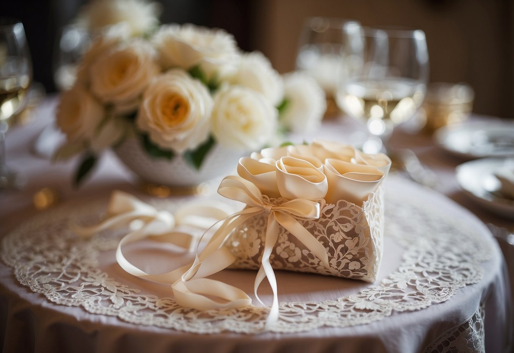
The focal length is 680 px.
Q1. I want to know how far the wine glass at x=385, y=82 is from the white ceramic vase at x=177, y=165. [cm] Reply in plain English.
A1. Going straight from the wine glass at x=385, y=82 to the white ceramic vase at x=177, y=165 covers 24.5 centimetres.

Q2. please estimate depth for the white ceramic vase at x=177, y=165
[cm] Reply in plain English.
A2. From the viewpoint of this photo, the white ceramic vase at x=177, y=165 is 60.6 centimetres away.

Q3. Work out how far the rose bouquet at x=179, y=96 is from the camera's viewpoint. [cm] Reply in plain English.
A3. The camera is separated from the rose bouquet at x=179, y=96 by 55.1 centimetres.

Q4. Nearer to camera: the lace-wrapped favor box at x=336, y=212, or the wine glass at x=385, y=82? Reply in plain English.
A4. Looking at the lace-wrapped favor box at x=336, y=212 and the wine glass at x=385, y=82, what sits nearer the lens is the lace-wrapped favor box.

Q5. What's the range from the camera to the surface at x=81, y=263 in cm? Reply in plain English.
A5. The surface at x=81, y=263 is at a depth of 50.5 centimetres.

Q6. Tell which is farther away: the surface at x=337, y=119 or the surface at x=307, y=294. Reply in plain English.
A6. Between the surface at x=337, y=119 and the surface at x=307, y=294, the greater distance from the camera belongs to the surface at x=337, y=119.

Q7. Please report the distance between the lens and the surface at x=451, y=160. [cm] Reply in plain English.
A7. Along the camera's viewing axis, the surface at x=451, y=160 is 73.6 centimetres out.

